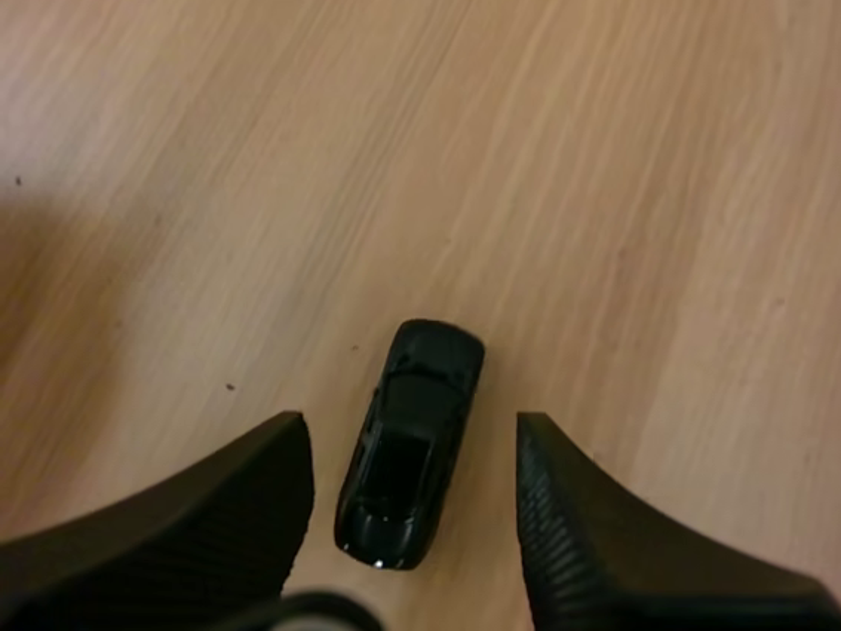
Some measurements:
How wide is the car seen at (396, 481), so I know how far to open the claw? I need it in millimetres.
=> 27 mm
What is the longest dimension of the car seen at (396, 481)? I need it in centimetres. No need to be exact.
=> 7 cm
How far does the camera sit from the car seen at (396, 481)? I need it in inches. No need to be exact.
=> 6 in
